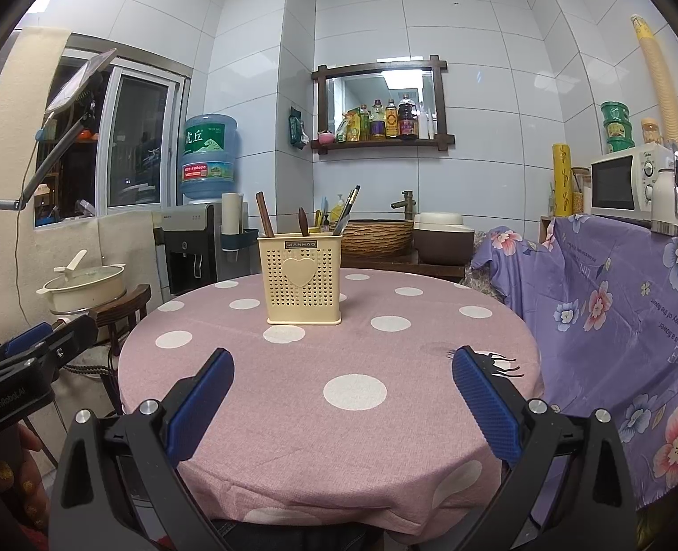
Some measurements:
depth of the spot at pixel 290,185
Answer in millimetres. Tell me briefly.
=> About 1283 millimeters.
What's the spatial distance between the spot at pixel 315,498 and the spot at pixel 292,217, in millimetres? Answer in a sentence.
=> It's about 1270 millimeters.
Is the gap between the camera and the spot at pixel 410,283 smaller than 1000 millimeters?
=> yes
